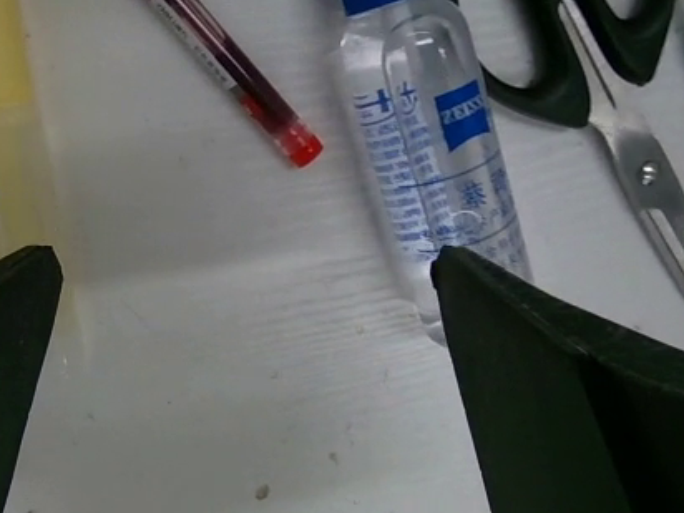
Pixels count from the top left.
> If columns are counted from the image's right edge, is the blue-capped bottle at 409,72's column number minus the scissors's negative or positive?
Positive
> In the camera's view, which way would the blue-capped bottle at 409,72 need to slide to line up with the scissors: right or left?
Right
